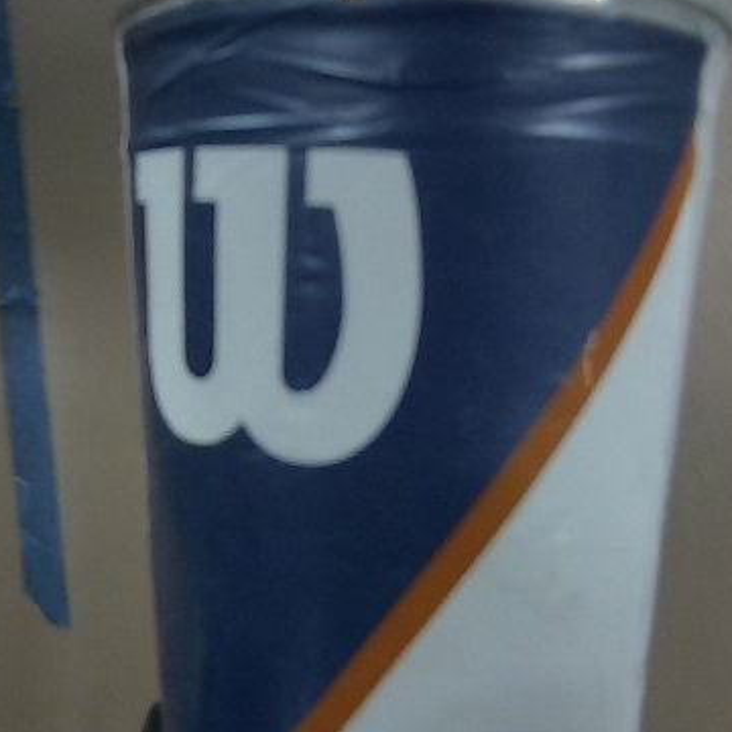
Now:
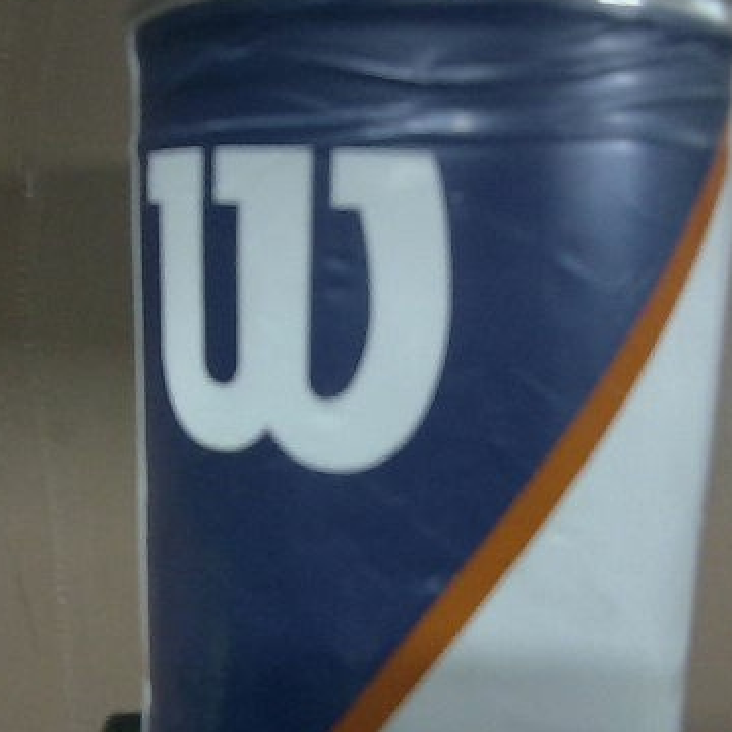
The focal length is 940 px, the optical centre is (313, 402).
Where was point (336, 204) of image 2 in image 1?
moved
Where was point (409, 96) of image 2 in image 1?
moved
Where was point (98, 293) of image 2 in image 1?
out of view
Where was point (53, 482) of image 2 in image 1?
out of view
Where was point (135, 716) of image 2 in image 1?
on the gripper
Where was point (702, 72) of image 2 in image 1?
on the gripper
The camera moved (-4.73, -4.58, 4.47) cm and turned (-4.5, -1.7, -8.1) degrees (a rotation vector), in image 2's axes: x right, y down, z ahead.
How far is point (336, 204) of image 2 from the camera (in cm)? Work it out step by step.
Match in image 1: it moved, so can't triangulate
Estimated depth ≈ 9.2 cm
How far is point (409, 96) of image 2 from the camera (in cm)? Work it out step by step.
Match in image 1: it moved, so can't triangulate
Estimated depth ≈ 8.9 cm
